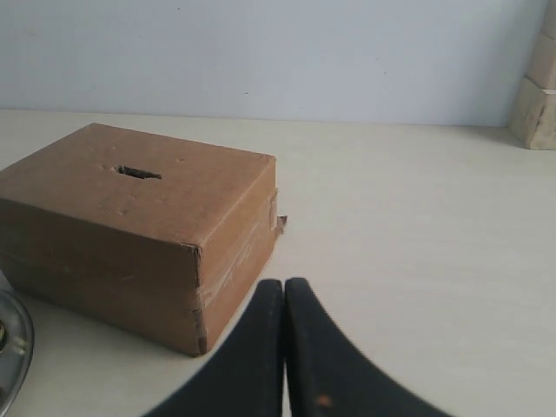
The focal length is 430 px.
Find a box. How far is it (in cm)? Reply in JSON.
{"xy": [129, 234], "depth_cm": 28.2}
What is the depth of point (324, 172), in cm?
55.7
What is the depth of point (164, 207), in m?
0.304
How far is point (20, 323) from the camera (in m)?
0.337
